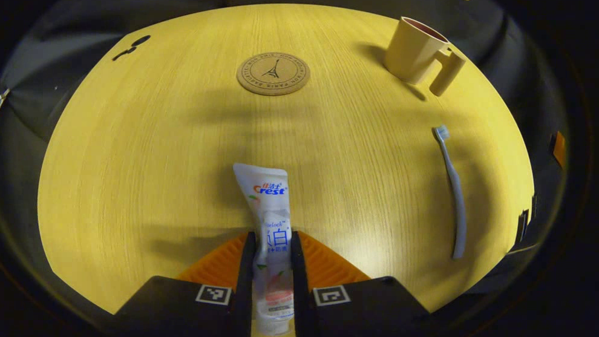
distance camera to the white toothpaste tube located at (270, 217) - 13 centimeters
the surface at (255, 32) depth value - 25 centimeters
point-to-point distance the beige cup located at (414, 57)–the white toothpaste tube located at (270, 217) - 28 centimeters
the surface at (255, 32) to the round cork coaster located at (273, 73) dist - 15 centimeters
camera depth of the surface at (417, 55) - 18 centimeters
the beige cup located at (414, 57) range from camera - 19 centimeters
the round cork coaster located at (273, 73) range from camera - 21 centimeters
point-to-point distance the surface at (181, 196)–the surface at (417, 55) - 33 centimeters
